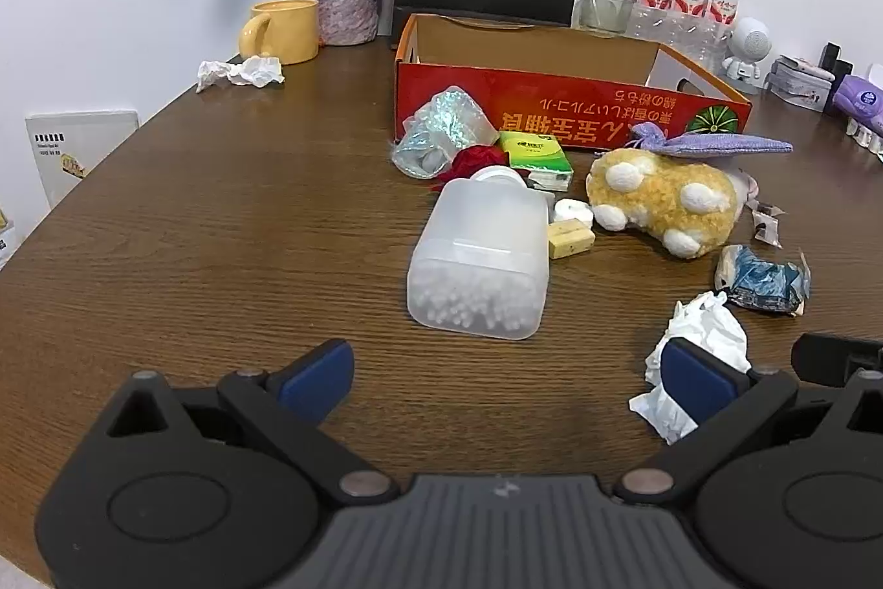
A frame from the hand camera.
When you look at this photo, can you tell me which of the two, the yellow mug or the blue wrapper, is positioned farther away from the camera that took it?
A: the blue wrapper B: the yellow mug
B
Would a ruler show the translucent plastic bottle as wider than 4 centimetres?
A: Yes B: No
A
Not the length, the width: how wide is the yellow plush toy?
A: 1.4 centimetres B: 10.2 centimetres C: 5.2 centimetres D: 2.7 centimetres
C
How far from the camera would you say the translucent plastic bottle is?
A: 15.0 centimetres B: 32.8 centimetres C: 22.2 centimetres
C
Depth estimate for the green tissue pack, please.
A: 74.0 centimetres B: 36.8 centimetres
B
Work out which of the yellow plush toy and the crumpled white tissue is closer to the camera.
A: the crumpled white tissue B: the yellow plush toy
A
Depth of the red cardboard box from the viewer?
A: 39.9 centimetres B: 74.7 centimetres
A
